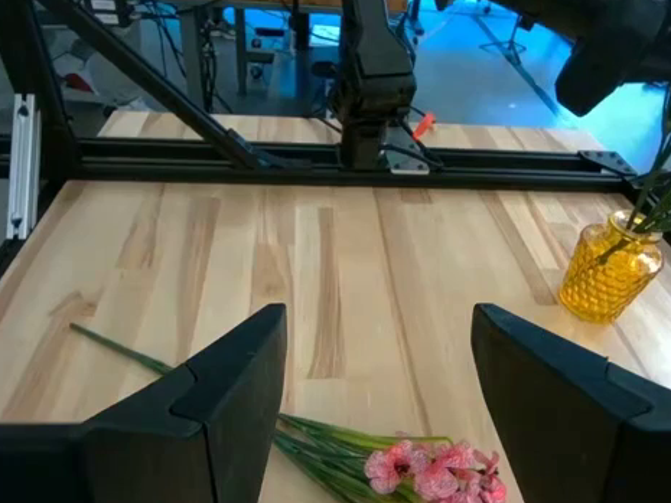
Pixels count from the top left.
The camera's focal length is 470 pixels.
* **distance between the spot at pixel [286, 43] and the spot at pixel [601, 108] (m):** 2.09
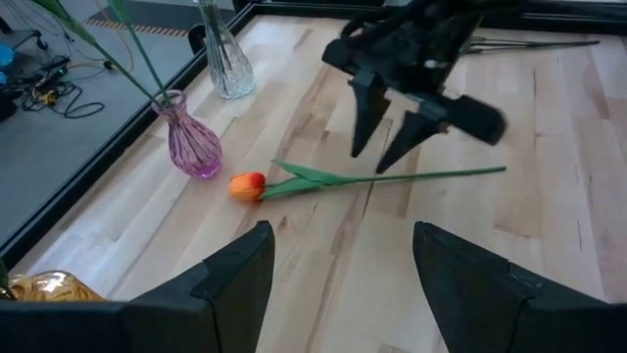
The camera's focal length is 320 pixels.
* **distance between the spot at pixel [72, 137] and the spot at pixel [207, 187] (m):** 1.96
